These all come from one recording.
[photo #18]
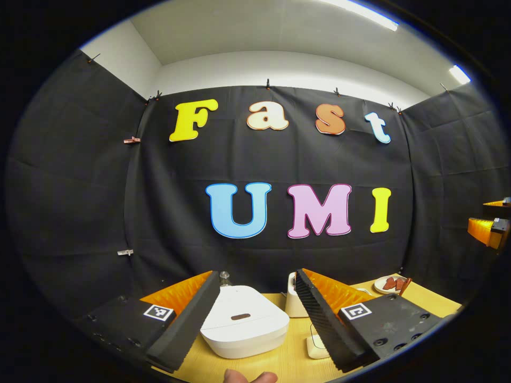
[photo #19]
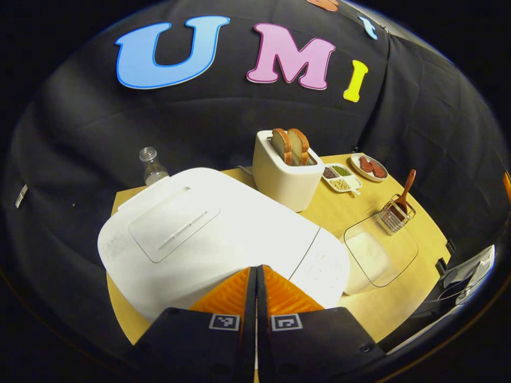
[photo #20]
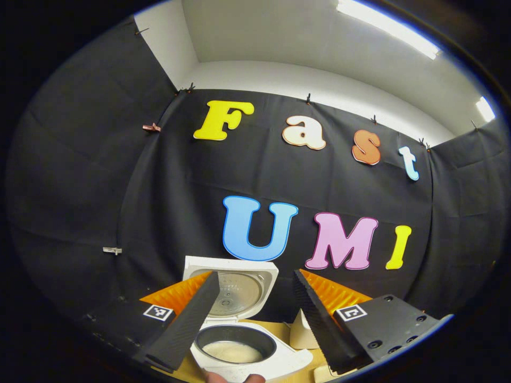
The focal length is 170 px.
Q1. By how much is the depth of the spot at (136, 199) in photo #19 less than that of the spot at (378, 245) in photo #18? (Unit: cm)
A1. 51.6

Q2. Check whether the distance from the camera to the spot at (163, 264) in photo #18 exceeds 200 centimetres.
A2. no

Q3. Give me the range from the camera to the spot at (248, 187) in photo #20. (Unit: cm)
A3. 73.7

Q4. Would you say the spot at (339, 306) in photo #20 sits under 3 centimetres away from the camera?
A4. no

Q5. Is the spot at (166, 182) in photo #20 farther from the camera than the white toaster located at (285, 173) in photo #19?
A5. yes

